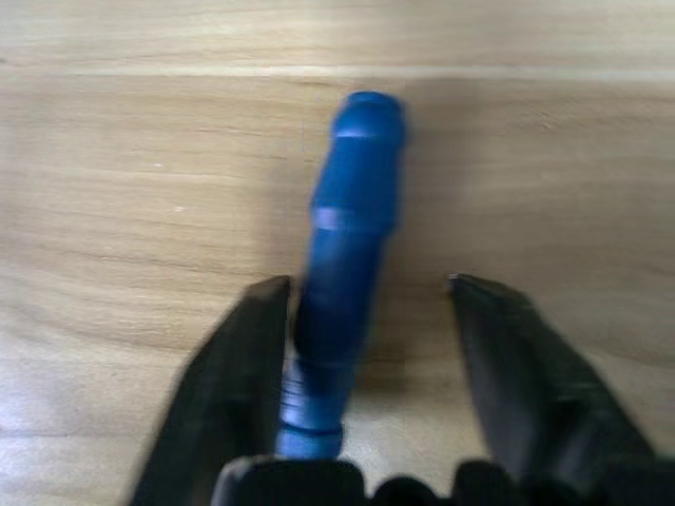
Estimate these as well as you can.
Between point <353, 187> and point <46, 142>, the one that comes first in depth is point <353, 187>.
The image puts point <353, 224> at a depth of 0.097 meters.
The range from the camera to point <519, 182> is 0.111 meters.
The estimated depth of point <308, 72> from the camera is 0.123 meters.
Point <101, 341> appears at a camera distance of 0.123 meters.
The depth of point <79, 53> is 0.131 meters.
